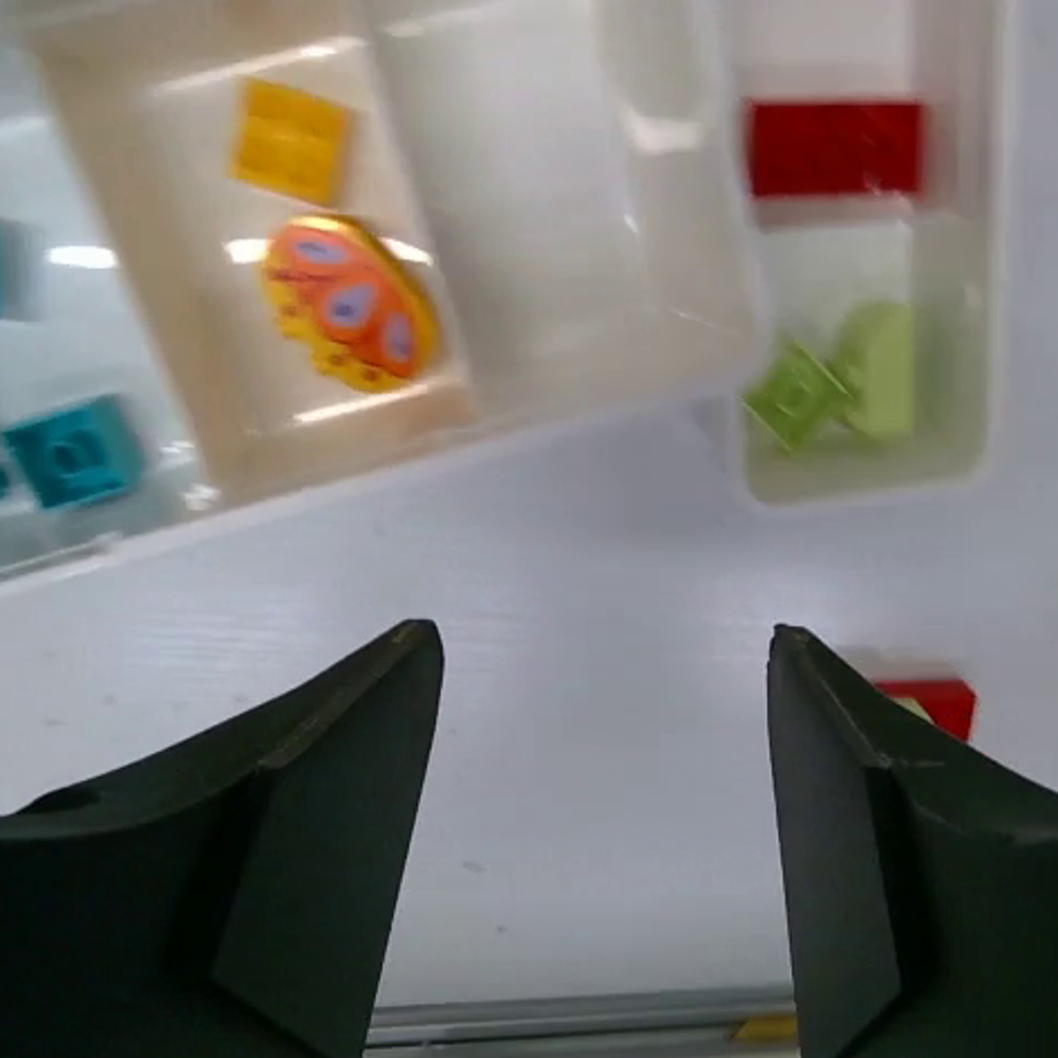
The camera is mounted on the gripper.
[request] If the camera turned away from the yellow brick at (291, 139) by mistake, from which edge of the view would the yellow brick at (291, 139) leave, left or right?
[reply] left
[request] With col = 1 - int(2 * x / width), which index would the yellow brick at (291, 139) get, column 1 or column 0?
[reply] column 1
